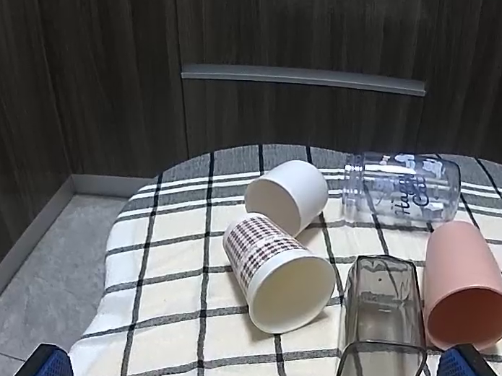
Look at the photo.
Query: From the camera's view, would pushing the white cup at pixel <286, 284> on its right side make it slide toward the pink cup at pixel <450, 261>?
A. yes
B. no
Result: B.
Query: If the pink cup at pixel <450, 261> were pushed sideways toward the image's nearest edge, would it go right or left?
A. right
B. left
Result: A.
